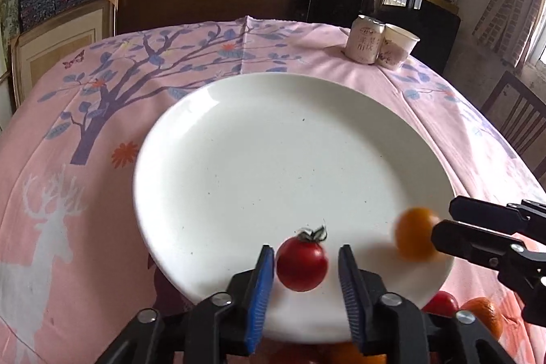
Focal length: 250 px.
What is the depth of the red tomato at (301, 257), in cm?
13.1
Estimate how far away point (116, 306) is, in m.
0.114
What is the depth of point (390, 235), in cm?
18.6
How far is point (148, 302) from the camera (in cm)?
12.3
